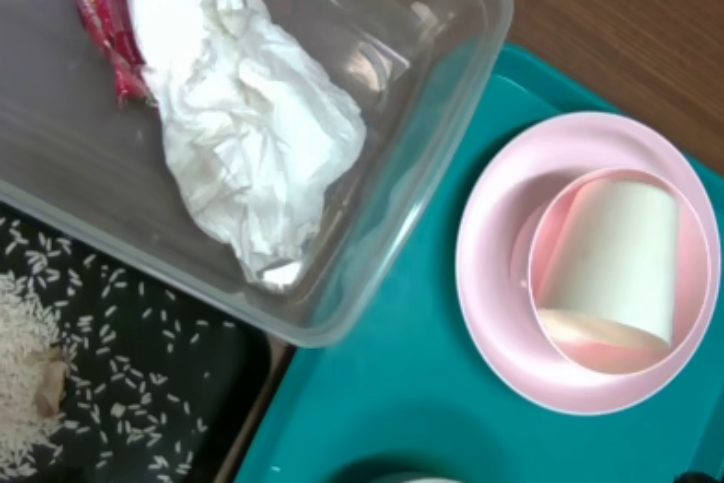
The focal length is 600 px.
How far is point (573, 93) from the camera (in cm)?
37.3
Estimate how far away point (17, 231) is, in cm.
30.5
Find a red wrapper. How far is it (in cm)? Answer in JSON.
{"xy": [98, 2], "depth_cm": 27.6}
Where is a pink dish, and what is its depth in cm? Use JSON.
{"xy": [583, 142], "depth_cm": 37.7}
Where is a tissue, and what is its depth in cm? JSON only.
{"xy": [262, 124], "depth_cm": 29.6}
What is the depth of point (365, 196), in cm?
34.0
